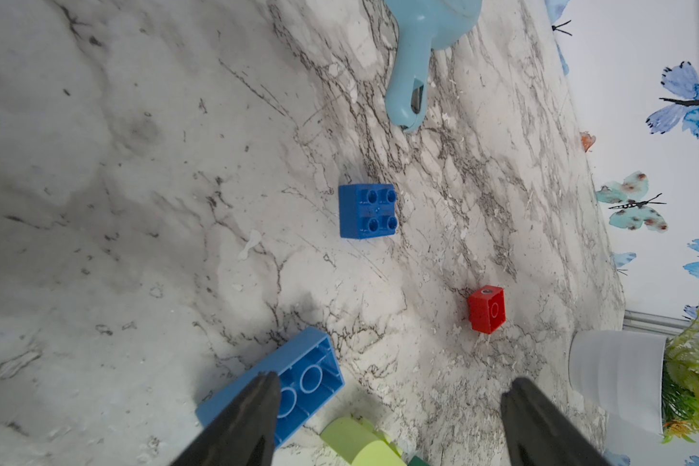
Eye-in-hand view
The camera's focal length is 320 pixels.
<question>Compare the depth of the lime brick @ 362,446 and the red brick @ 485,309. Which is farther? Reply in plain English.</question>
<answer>As for the lime brick @ 362,446 and the red brick @ 485,309, the farther away is the red brick.</answer>
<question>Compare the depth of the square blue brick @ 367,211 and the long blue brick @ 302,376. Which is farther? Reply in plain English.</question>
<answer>As for the square blue brick @ 367,211 and the long blue brick @ 302,376, the farther away is the square blue brick.</answer>
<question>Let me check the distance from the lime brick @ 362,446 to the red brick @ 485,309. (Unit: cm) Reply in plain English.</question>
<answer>The estimated distance from the red brick @ 485,309 to the lime brick @ 362,446 is 15.6 centimetres.</answer>
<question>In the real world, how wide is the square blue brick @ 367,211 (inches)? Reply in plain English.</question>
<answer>The real-world width of the square blue brick @ 367,211 is close to 1.4 inches.</answer>
